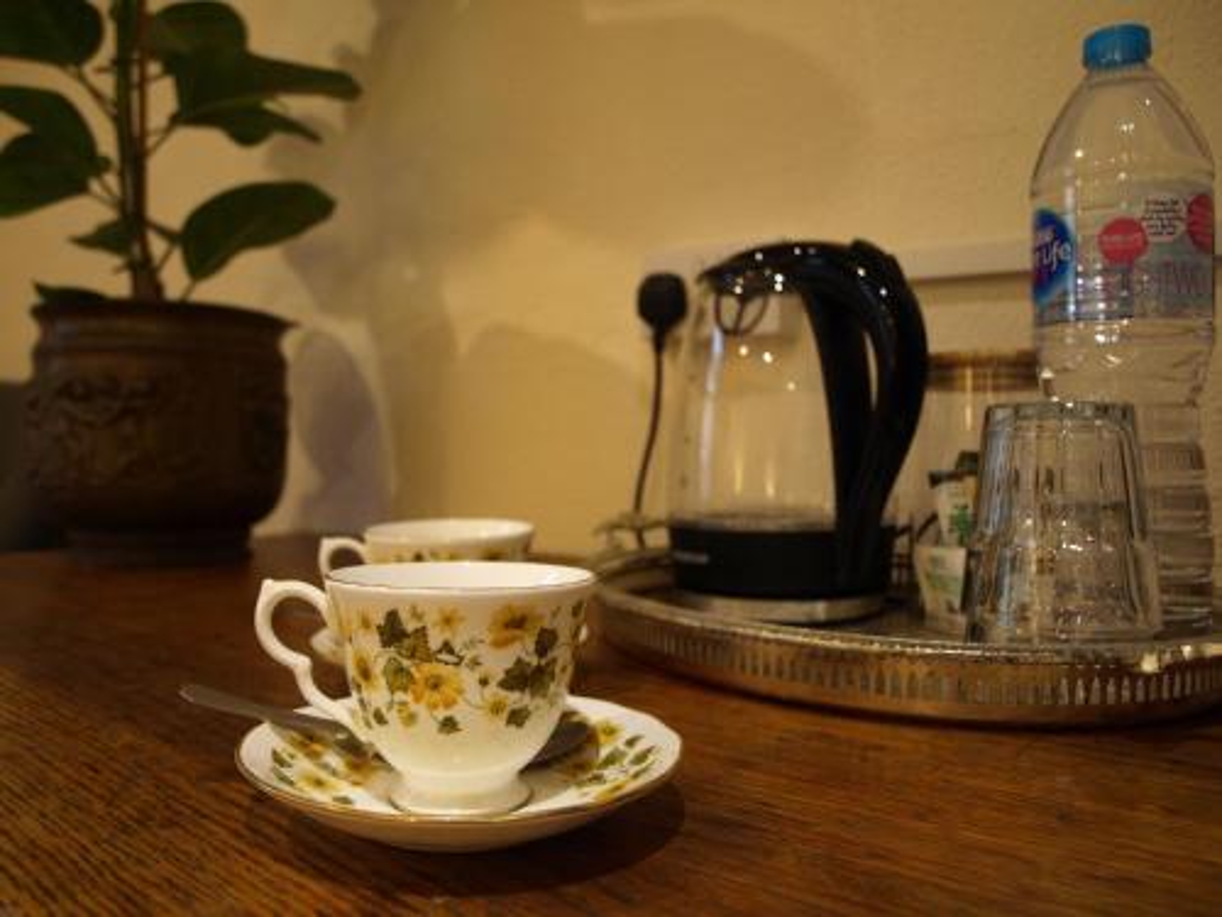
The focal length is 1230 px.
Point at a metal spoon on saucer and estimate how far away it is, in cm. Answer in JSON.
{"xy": [345, 739], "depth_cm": 44.1}
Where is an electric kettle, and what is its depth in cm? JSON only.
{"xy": [795, 424], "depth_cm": 63.7}
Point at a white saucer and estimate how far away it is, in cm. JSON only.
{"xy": [551, 805], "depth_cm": 39.2}
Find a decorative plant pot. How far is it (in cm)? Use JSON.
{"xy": [157, 429], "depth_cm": 89.3}
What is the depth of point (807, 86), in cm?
81.2
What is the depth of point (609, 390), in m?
0.94
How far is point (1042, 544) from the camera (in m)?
0.52
